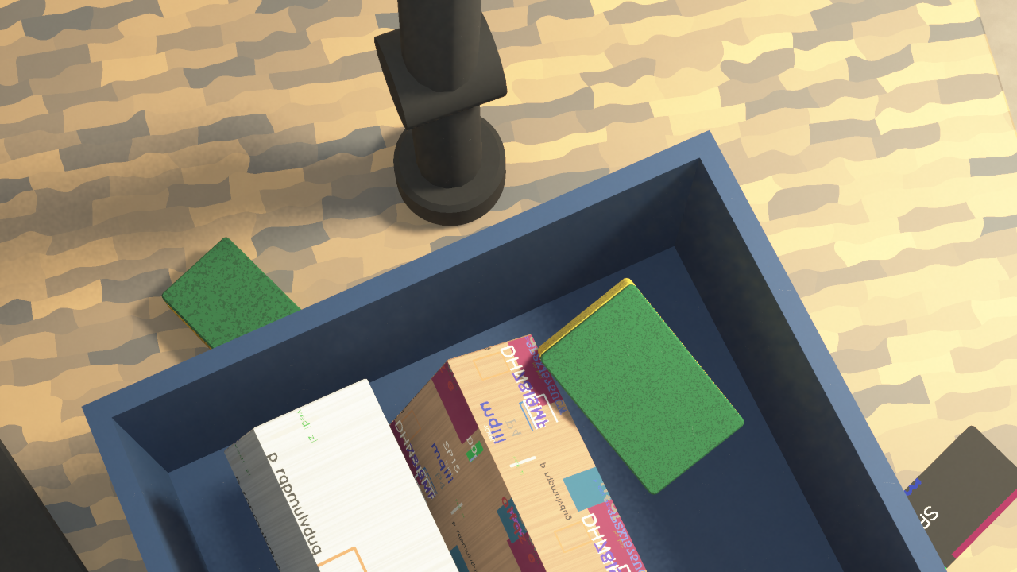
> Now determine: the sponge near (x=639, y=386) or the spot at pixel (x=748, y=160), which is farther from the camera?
The spot at pixel (x=748, y=160) is deeper.
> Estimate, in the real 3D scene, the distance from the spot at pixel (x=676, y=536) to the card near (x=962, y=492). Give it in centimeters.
It comes to 19.2cm.
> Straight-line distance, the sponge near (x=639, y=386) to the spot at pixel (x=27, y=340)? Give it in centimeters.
Close to 43.8cm.
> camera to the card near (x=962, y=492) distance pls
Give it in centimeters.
The card near (x=962, y=492) sits about 112.5cm away.
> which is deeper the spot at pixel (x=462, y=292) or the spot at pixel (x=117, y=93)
Looks like the spot at pixel (x=117, y=93).
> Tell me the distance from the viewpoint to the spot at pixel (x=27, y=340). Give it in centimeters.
115.8cm.
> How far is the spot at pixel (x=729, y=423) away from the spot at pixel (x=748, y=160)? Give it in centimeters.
That's roughly 26.7cm.
